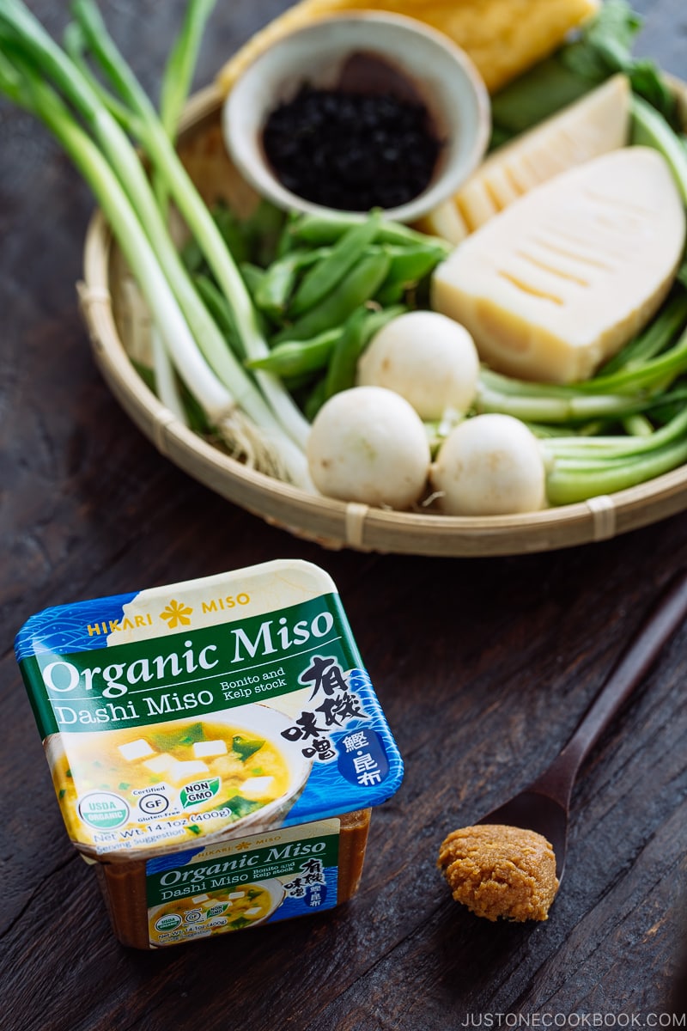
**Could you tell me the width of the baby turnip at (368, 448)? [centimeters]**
4.5 centimetres.

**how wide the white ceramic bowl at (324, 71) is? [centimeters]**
11.8 centimetres.

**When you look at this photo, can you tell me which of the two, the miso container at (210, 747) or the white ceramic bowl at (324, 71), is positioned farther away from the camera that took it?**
The white ceramic bowl.

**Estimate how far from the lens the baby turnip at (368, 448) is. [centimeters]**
53.7 centimetres.

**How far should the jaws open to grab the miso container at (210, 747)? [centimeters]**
10.8 centimetres.

